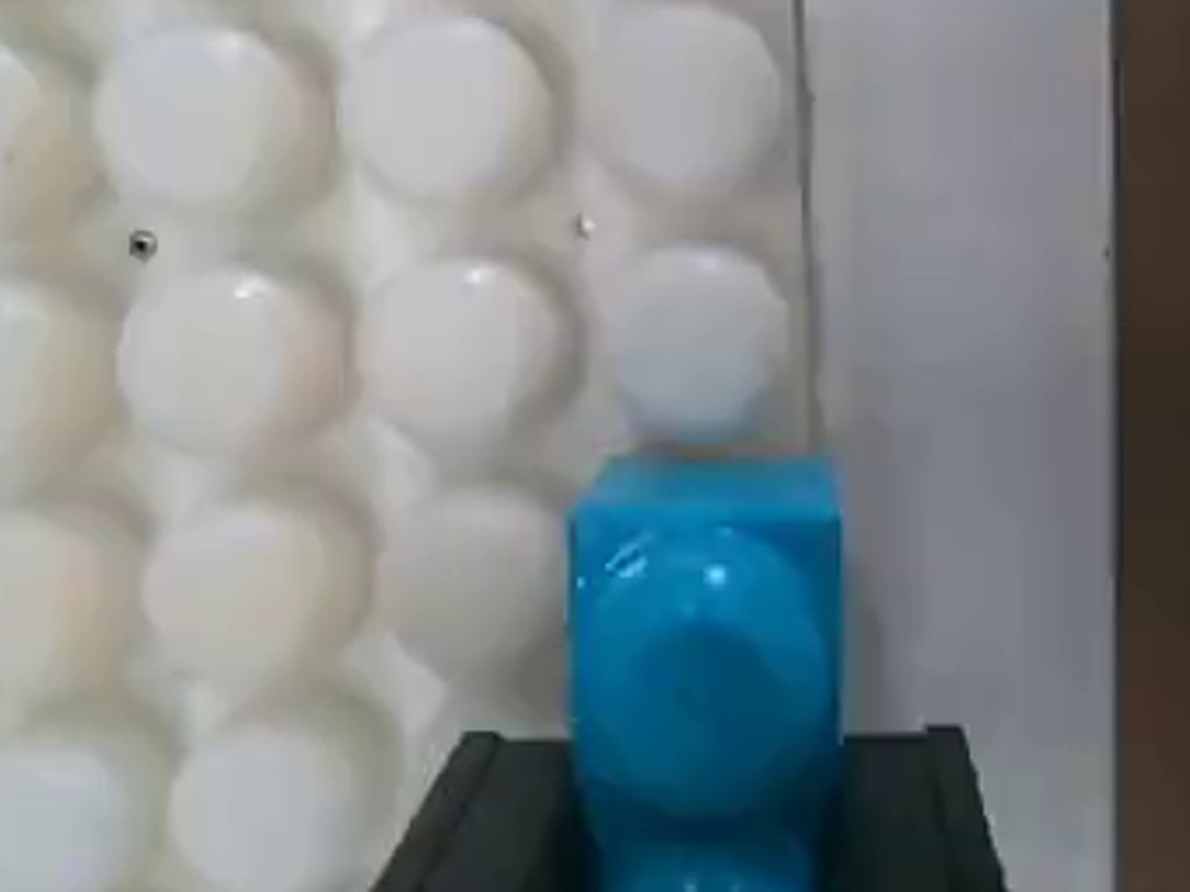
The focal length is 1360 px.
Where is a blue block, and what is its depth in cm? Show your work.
Location: (705, 564)
Edges: (589, 825), (820, 825)
Apparent span = 820 − 589 = 231 px
Actual span ≈ 2.2 cm
Depth = focal length × actual span ÷ apparent span = 1360 × 2.2 ÷ 231 = 13.0 cm
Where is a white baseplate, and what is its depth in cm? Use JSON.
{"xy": [239, 92], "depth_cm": 17.4}
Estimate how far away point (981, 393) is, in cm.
20.5
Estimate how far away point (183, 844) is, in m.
0.188
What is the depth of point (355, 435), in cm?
18.5
